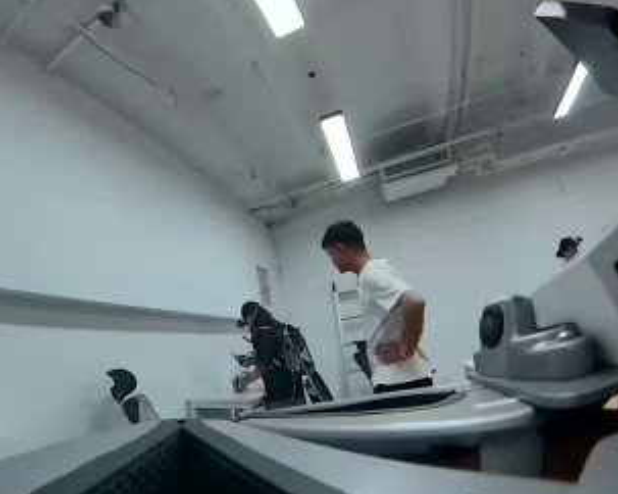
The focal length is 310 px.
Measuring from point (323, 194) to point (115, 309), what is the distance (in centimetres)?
328.2

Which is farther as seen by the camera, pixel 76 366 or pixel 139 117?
pixel 139 117

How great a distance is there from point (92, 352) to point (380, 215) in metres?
4.14

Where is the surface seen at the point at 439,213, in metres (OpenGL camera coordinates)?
(1.838, 0.471, -4.576)

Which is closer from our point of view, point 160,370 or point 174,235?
point 160,370

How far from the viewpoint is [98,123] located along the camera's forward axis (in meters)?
1.84

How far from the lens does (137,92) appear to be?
2028 millimetres

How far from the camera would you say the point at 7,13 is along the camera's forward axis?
3.260ft

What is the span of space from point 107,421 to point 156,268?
3.737 ft

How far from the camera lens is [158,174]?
7.929 feet

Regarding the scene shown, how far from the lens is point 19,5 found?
1.01 m

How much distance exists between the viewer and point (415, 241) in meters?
4.55

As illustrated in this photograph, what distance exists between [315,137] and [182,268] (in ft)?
7.13

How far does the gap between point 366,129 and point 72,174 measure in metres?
3.21

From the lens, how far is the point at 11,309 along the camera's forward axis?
1.00 metres

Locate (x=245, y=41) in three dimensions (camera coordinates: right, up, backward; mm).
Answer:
(-375, 1618, -2208)

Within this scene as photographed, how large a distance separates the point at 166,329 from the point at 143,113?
6.056 ft

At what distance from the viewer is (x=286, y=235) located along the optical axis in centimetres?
490.8

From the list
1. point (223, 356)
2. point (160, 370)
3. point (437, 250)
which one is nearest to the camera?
point (160, 370)

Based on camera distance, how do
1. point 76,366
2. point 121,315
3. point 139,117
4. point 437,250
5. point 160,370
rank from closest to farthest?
point 76,366, point 121,315, point 160,370, point 139,117, point 437,250

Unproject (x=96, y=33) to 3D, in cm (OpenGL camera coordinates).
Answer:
(-129.5, 155.8, -156.6)

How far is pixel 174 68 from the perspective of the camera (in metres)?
2.13

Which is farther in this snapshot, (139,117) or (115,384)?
(139,117)
